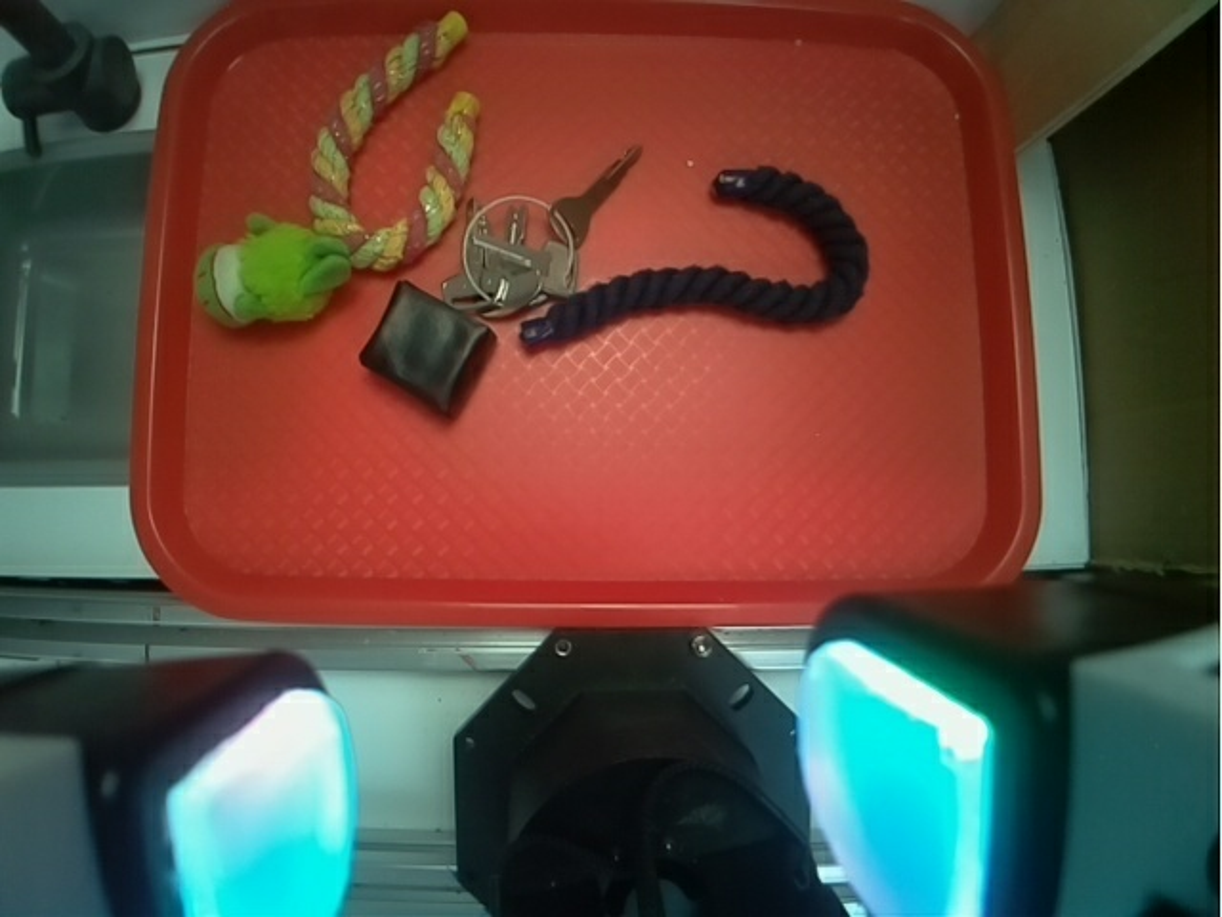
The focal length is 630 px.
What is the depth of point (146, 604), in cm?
27.9
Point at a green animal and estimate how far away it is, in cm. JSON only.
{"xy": [266, 270], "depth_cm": 26.3}
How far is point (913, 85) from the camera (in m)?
0.299
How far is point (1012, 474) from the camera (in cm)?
28.2
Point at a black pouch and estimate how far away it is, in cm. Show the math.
Position in the image: (428, 346)
Edge pixels: (378, 323), (474, 374)
Size in the image = √((474 - 378)² + (374 - 323)²) = 109 px
True size ≈ 4.6 cm
Distance from the camera = focal length × true size / size in the image = 630 × 4.6 / 109 = 26.6 cm
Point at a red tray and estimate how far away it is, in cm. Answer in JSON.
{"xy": [575, 535], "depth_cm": 28.4}
